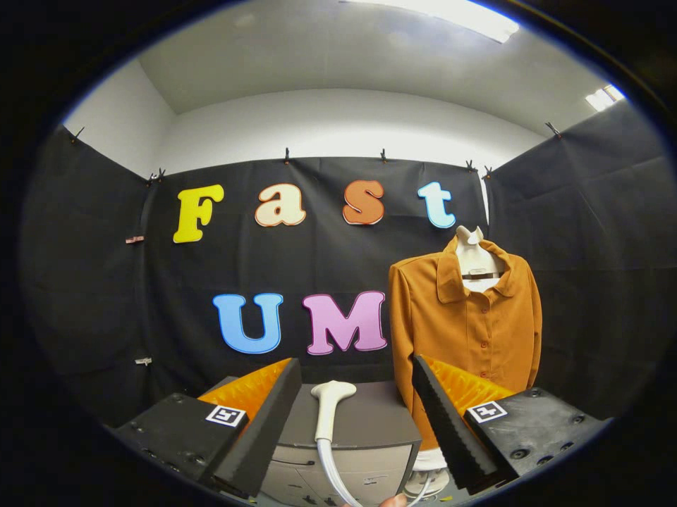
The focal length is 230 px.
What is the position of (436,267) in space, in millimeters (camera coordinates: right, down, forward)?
(224, 37, 498)

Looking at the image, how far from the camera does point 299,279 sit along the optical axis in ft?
3.272

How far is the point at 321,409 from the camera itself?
40.8 centimetres

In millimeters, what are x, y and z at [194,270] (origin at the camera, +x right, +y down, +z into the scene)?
(-670, 83, 924)

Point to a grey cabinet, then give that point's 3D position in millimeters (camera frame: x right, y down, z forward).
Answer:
(369,419), at (61, 428, 386)

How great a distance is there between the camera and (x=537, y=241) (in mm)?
800

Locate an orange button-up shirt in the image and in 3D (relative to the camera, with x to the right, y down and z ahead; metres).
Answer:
(471,331), at (0.309, 0.208, 0.447)

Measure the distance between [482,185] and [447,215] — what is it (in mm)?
456

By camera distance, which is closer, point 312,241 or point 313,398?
point 313,398

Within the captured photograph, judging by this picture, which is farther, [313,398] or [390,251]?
[390,251]

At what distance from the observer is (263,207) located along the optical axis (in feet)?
3.350

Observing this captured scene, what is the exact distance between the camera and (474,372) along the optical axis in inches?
16.52

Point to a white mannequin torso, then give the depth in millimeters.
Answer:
(474, 257), 504 millimeters

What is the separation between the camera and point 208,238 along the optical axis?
3.132ft

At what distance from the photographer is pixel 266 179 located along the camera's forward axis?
1.048 meters

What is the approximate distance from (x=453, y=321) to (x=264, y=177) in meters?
1.056

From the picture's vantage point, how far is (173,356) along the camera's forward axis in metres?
0.839

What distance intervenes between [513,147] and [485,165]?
59.7 cm

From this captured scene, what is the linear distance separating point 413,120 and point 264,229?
1.265 meters

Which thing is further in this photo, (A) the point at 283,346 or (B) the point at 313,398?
(A) the point at 283,346
